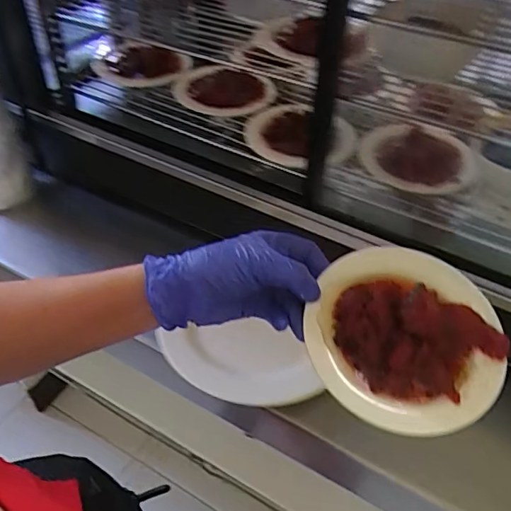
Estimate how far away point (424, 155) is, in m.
0.64
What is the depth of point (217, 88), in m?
0.75
